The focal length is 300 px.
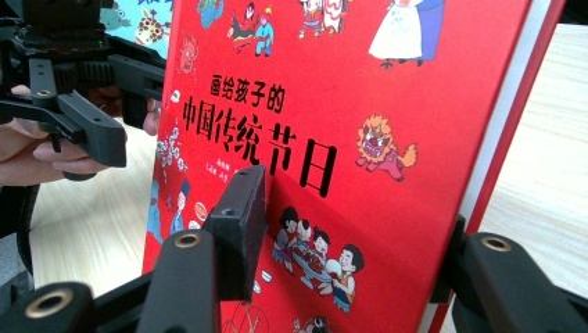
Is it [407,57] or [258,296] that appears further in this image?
[258,296]

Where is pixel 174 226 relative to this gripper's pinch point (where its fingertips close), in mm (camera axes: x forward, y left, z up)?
(61, 78, -28)

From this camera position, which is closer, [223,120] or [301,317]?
[301,317]

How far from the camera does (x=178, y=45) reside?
0.17 meters

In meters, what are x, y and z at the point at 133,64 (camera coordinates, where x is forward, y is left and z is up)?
(0.198, 0.105, 0.067)

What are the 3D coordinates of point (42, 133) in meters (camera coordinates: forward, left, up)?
(0.179, 0.151, 0.019)

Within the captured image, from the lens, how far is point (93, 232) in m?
0.30

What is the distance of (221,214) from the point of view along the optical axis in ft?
0.22

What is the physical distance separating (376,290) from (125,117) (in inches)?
8.66

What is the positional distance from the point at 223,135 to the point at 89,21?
0.505 feet

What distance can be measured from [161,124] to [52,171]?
0.13 m

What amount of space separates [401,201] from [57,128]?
0.16 metres

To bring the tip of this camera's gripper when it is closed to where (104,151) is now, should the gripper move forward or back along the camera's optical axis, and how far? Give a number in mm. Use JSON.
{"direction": "forward", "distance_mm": 27}

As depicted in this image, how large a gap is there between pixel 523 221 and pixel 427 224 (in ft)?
0.63

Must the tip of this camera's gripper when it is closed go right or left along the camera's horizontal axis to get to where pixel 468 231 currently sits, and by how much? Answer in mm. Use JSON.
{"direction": "right", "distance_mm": 30}

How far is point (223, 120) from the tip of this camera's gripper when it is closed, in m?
0.05

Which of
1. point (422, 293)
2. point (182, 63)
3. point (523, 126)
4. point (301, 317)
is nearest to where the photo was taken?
point (422, 293)

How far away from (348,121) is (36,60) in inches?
7.56

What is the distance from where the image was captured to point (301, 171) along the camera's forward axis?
0.09 m

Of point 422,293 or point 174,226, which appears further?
point 174,226

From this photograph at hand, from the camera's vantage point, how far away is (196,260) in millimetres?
56

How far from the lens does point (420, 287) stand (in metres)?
0.06

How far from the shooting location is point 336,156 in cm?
7.7

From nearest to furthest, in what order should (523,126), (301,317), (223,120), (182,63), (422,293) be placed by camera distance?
(422,293) < (301,317) < (223,120) < (182,63) < (523,126)

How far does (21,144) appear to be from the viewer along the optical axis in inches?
8.44

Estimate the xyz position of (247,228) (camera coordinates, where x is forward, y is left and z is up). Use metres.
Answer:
(0.068, 0.010, -0.014)

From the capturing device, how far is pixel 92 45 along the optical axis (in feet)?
0.64
